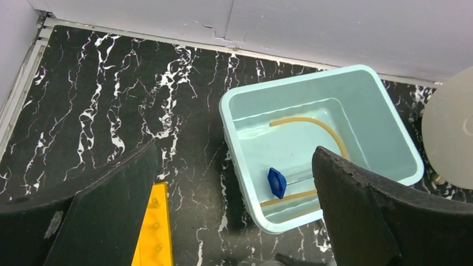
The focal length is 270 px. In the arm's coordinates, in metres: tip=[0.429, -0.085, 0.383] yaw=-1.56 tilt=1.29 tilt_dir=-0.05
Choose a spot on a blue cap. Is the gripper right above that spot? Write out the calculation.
Blue cap: pixel (276, 182)
Going straight down, the gripper lands at: (192, 207)
Offset right in the image ~ 0.145 m
Offset up in the image ~ 0.044 m
Image right, in the arm's axes = (cos(yaw), sin(yaw)) = (cos(-1.56), sin(-1.56)) = (0.011, -1.000)
Image up, in the arm's axes = (-sin(yaw), cos(yaw)) = (1.000, 0.011)
Move = offset right * image right + offset up * image up = 0.145 * (0.011, -1.000) + 0.044 * (1.000, 0.011) = (0.046, -0.145) m
Goal = tip + move = (0.429, -0.085) + (0.046, -0.145) = (0.475, -0.230) m
Distance to move = sqrt(0.046**2 + (-0.145)**2) = 0.152 m
Lined up (within 0.02 m)? 0.152 >= 0.02, so no
